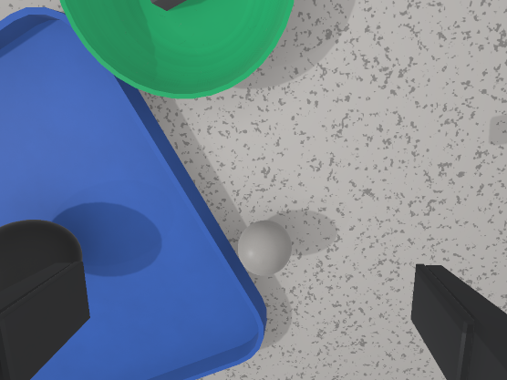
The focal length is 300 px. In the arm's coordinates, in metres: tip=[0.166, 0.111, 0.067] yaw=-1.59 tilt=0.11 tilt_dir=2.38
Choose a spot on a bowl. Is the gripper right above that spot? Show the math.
Bowl: at (185, 33)
Going straight down, the gripper lands at: (289, 163)
Offset right in the image ≈ -0.071 m
Offset up in the image ≈ 0.090 m
Image right, in the arm's axes = (cos(yaw), sin(yaw)) = (cos(-1.59), sin(-1.59)) = (-0.019, -1.000)
Image up, in the arm's axes = (-sin(yaw), cos(yaw)) = (1.000, -0.019)
Move = offset right × image right + offset up × image up = -0.071 × (-0.019, -1.000) + 0.090 × (1.000, -0.019) = (0.091, 0.069) m
New position = tip + move = (0.166, 0.111) + (0.091, 0.069) = (0.257, 0.180) m
Distance to move = √(0.091² + 0.069²) = 0.114 m
Lined up (within 0.02 m)? 0.114 ≥ 0.02, so no
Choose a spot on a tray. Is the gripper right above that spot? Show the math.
Tray: at (118, 220)
Going straight down, the gripper lands at: (289, 163)
Offset right in the image ≈ -0.139 m
Offset up in the image ≈ -0.050 m
Image right, in the arm's axes = (cos(yaw), sin(yaw)) = (cos(-1.59), sin(-1.59)) = (-0.019, -1.000)
Image up, in the arm's axes = (-sin(yaw), cos(yaw)) = (1.000, -0.019)
Move = offset right × image right + offset up × image up = -0.139 × (-0.019, -1.000) + (-0.050) × (1.000, -0.019) = (-0.047, 0.140) m
New position = tip + move = (0.166, 0.111) + (-0.047, 0.140) = (0.119, 0.251) m
Distance to move = √((-0.047)² + 0.140²) = 0.148 m
Lined up (within 0.02 m)? 0.148 ≥ 0.02, so no
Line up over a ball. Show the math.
Ball: at (264, 248)
Going straight down, the gripper lands at: (289, 163)
Offset right in the image ≈ -0.014 m
Offset up in the image ≈ -0.050 m
Image right, in the arm's axes = (cos(yaw), sin(yaw)) = (cos(-1.59), sin(-1.59)) = (-0.019, -1.000)
Image up, in the arm's axes = (-sin(yaw), cos(yaw)) = (1.000, -0.019)
Move = offset right × image right + offset up × image up = -0.014 × (-0.019, -1.000) + (-0.050) × (1.000, -0.019) = (-0.050, 0.015) m
New position = tip + move = (0.166, 0.111) + (-0.050, 0.015) = (0.116, 0.126) m
Distance to move = √((-0.050)² + 0.015²) = 0.052 m
Lined up before moving (within 0.02 m)? 0.052 ≥ 0.02, so no
